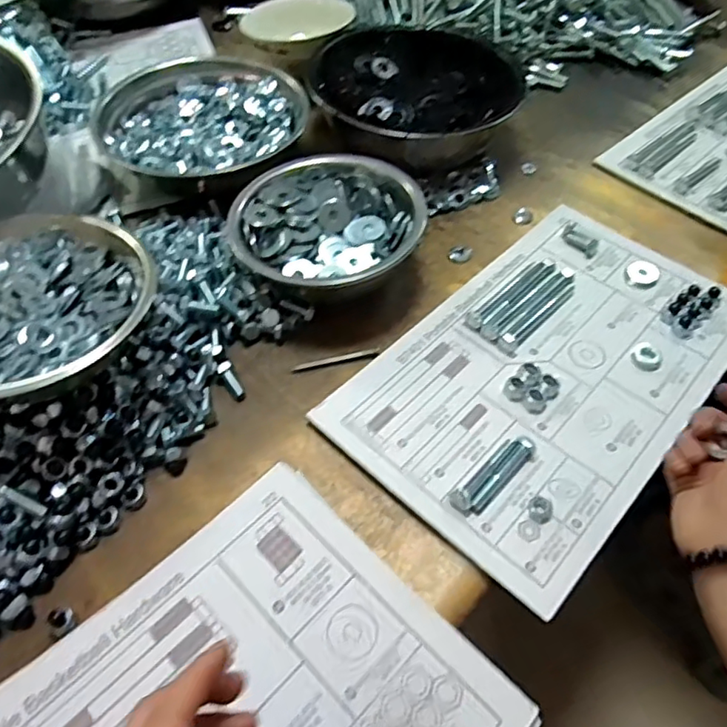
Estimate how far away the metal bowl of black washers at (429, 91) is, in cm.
66.9
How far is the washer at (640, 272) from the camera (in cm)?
58.1
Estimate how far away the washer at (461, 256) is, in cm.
58.9
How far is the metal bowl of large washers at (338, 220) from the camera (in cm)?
55.9
